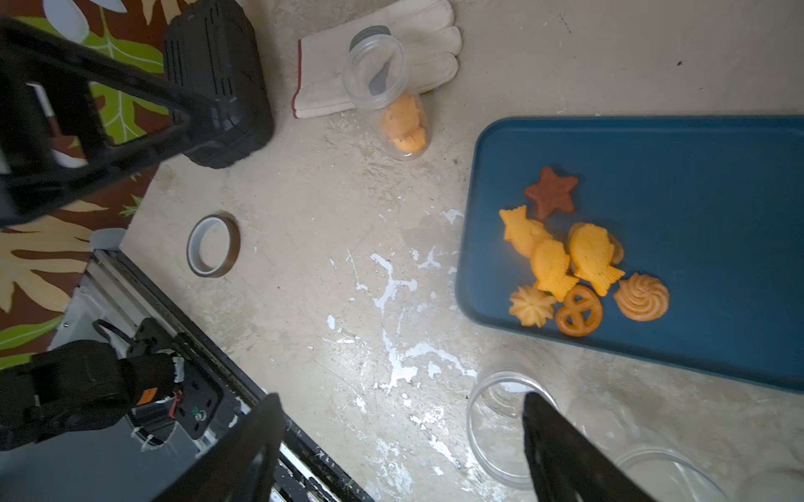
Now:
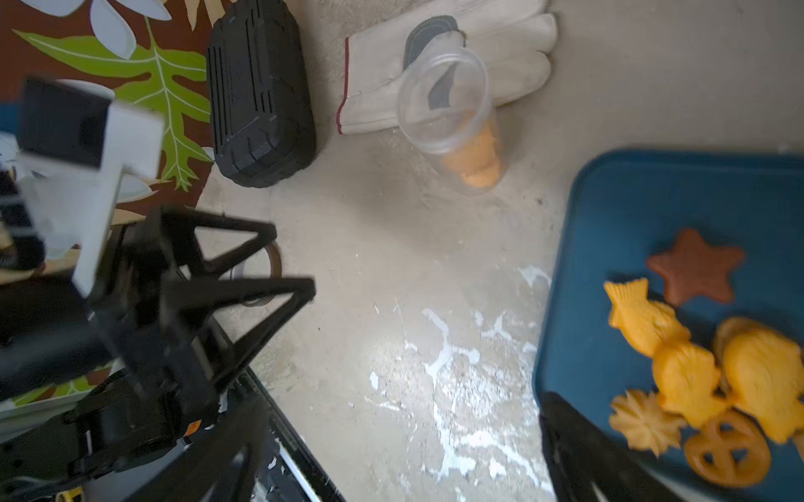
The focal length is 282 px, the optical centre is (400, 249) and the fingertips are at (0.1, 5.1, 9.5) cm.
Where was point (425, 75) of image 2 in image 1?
[362, 56]
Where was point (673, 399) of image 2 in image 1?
[544, 280]
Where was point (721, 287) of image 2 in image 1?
[567, 202]
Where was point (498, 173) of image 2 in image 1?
[424, 141]
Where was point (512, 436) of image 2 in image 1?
[444, 341]
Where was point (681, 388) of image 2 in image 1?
[546, 270]
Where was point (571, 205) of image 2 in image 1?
[476, 160]
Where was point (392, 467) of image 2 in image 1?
[349, 393]
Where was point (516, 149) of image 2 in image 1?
[437, 125]
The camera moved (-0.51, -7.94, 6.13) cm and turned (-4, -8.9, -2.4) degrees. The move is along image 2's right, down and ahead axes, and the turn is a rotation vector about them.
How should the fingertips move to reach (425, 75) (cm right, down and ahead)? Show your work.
Same point in image 1: (362, 56)
Lens distortion: small, but non-square pixels can throw off triangulation
Depth by eye ≈ 19.9 cm
Right of the camera ≈ 1.8 cm
Down from the camera ≈ -11.5 cm
Offset = (right, down, depth) − fingertips = (1.8, -11.5, 19.9) − (0.1, 5.1, 9.5) = (1.7, -16.6, 10.4) cm
Between the fingers? no
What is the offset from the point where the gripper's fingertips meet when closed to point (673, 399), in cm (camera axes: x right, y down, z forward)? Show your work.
Same point in image 1: (544, 280)
Lens distortion: small
Without the rotation = (544, 280) rotated by (4, 8.9, 2.4) degrees = (602, 270)
Parallax in y = 270 − 399 = -129 px
Pixels from centre = 270 − 249 = 21 px
Depth = (focal length × move down − pixels from centre × move ahead) ÷ parallax = (282 × (-7.94) − 21 × 6.13) ÷ (-129) = (-2239.08 − 128.73) ÷ (-129) = -2367.81 ÷ (-129) = 18.4 cm
Right of the camera ≈ 17.9 cm
Down from the camera ≈ 9.1 cm
Offset = (right, down, depth) − fingertips = (17.9, 9.1, 18.4) − (0.1, 5.1, 9.5) = (17.8, 4.0, 8.9) cm
Between the fingers? no
